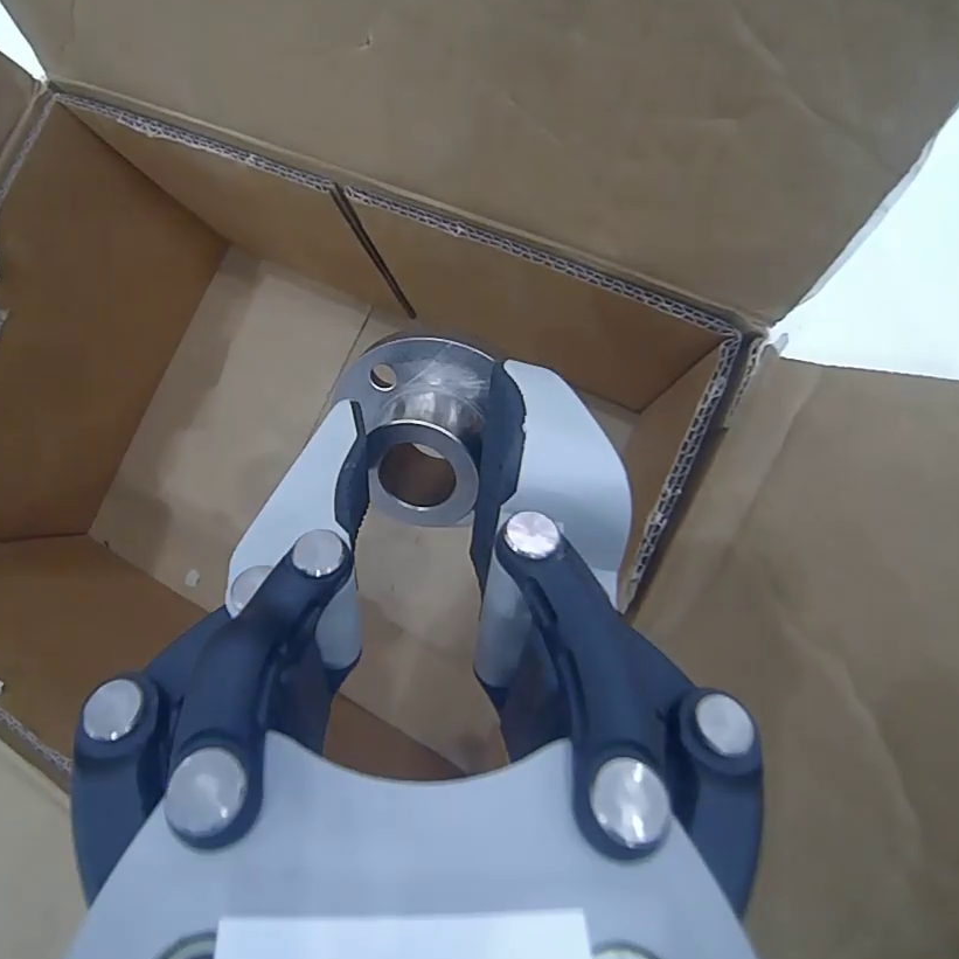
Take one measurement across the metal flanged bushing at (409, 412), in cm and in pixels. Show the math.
Physical size ≈ 4.7 cm
Edges: (396, 517), (419, 336)
Apparent size = √((419 − 396)² + (517 − 336)²) = 182 px
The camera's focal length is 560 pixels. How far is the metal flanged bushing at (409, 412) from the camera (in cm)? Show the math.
Distance from the camera = focal length × physical size ÷ apparent size = 560 × 4.7 ÷ 182 = 14.5 cm
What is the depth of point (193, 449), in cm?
37.1
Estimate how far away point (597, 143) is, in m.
0.14
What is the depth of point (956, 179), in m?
0.30
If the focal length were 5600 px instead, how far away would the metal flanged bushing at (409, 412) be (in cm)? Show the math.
Distance from the camera = focal length × physical size ÷ apparent size = 5600 × 4.7 ÷ 182 = 144.6 cm
